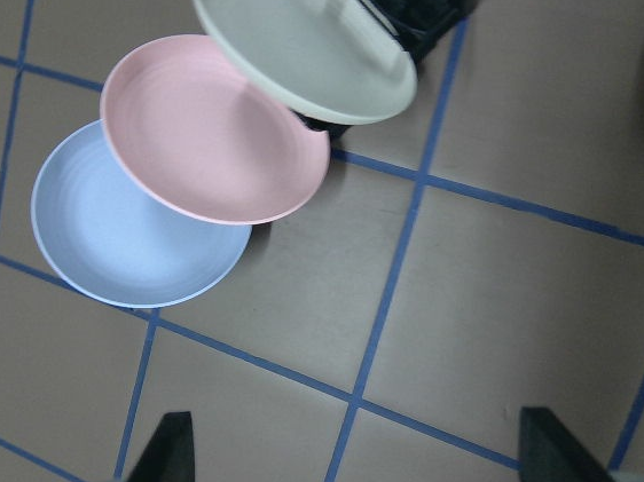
- At what distance from the camera does pixel (501, 30) appear, in m?
= 0.48
- Camera-to-pixel (401, 86) range, in m?
= 0.46
- Taking depth into account, what's the distance between pixel (232, 392) and pixel (501, 30), in m?
= 0.46
